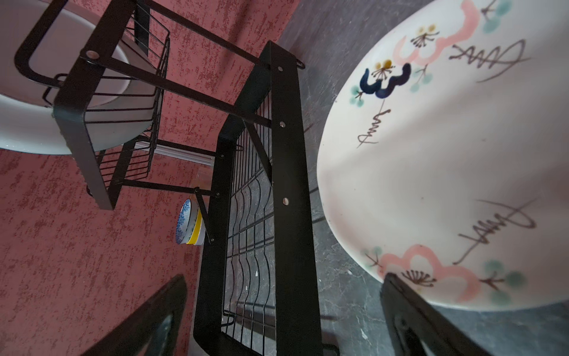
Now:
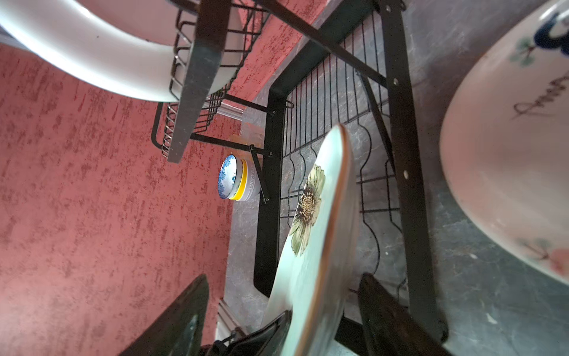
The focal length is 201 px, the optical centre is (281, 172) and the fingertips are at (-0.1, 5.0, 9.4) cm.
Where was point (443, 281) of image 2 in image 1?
[334, 302]
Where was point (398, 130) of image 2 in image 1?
[280, 165]
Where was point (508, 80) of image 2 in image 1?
[352, 117]
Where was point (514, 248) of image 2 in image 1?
[359, 259]
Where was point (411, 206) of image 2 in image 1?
[289, 230]
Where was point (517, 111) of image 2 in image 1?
[359, 141]
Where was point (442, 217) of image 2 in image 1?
[331, 238]
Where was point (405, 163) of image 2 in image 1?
[285, 191]
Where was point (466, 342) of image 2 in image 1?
out of view
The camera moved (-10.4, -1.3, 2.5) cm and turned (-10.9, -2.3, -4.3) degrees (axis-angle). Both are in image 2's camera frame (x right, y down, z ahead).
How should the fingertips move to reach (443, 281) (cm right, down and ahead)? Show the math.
Match in image 1: (334, 302)
Lens distortion: small
Without the rotation = (334, 302) rotated by (10.9, 2.3, 4.3) degrees = (329, 258)
Disparity in x = 329 − 443 = -114 px
Pixels from centre = 329 − 281 = 48 px
Depth = (focal length × move right − pixels from centre × move ahead) / disparity = (201 × (-10.4) − 48 × 2.5) / (-114) = (-2090.4 − 120) / (-114) = -2210.4 / (-114) = 19.4 cm
Right of the camera ≈ 15.8 cm
Down from the camera ≈ 9.9 cm
From the fingertips = (right, down, depth) − fingertips = (15.8, 9.9, 19.4) − (-0.1, 5.0, 9.4) = (15.9, 4.9, 10.0) cm
Between the fingers? no
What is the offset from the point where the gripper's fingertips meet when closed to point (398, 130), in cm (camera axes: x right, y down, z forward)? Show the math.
Match in image 1: (280, 165)
Lens distortion: small
Without the rotation = (280, 165) rotated by (10.9, 2.3, 4.3) degrees = (290, 126)
Disparity in x = 290 − 398 = -108 px
Pixels from centre = 290 − 281 = 9 px
Depth = (focal length × move right − pixels from centre × move ahead) / disparity = (201 × (-10.4) − 9 × 2.5) / (-108) = (-2090.4 − 22.5) / (-108) = -2112.9 / (-108) = 19.6 cm
Right of the camera ≈ 11.5 cm
Down from the camera ≈ -3.8 cm
From the fingertips = (right, down, depth) − fingertips = (11.5, -3.8, 19.6) − (-0.1, 5.0, 9.4) = (11.6, -8.8, 10.2) cm
Between the fingers? no
